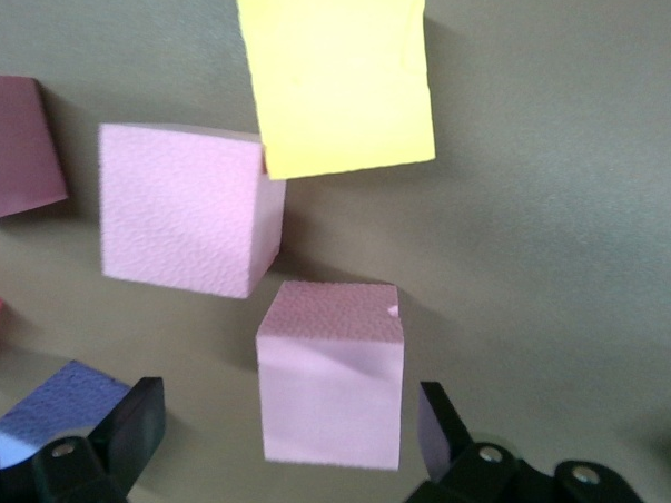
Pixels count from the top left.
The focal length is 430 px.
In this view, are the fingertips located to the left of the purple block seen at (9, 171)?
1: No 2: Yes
1
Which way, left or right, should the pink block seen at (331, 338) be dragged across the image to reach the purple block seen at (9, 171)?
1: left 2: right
1
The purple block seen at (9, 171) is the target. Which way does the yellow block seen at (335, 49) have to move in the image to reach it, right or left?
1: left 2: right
1
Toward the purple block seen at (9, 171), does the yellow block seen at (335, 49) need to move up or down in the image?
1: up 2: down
2
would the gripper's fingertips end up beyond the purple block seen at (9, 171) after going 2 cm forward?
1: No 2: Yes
1
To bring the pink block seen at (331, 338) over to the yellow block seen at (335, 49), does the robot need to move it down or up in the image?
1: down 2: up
2
